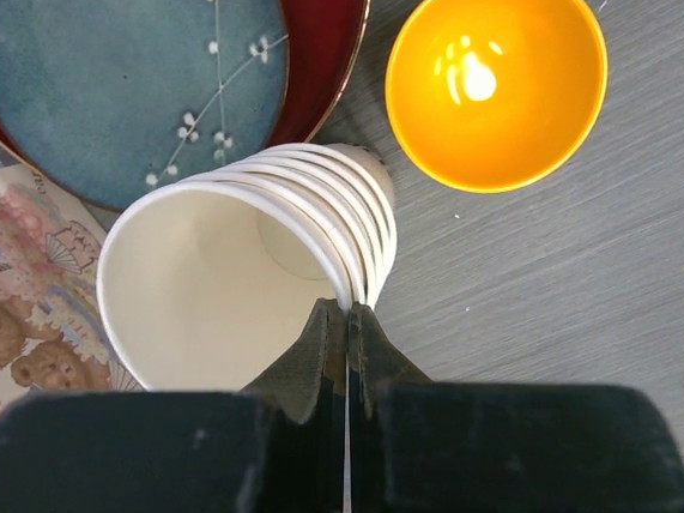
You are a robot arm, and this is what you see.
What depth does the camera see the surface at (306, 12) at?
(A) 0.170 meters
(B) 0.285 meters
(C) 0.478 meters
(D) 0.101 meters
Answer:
B
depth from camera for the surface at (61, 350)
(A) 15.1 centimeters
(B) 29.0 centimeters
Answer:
B
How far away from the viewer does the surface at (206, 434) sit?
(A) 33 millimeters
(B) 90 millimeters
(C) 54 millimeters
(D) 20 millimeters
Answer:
A
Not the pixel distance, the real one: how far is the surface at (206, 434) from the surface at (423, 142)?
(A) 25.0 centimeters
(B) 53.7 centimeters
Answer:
A
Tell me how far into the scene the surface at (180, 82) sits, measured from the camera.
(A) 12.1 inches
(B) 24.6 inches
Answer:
A
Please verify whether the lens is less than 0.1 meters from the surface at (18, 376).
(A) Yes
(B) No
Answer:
B
